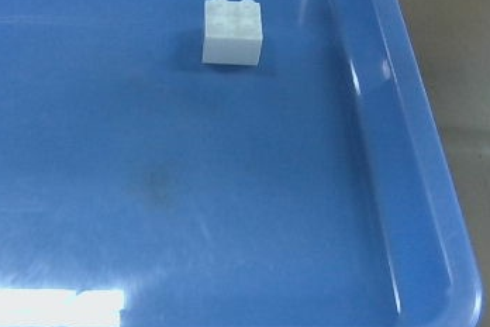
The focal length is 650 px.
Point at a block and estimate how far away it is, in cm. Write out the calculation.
Position in the image: (234, 30)
Edge pixels: (232, 63), (234, 1)
Span in the image = sqrt((234 - 232)^2 + (63 - 1)^2) = 62 px
Physical span ≈ 3.6 cm
Distance from the camera = focal length * physical span / span in the image = 650 * 3.6 / 62 = 37.7 cm
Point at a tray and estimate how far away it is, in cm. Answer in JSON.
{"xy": [73, 192], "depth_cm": 31.9}
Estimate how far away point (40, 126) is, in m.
0.341
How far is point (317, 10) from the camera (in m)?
0.409
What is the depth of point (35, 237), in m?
0.303
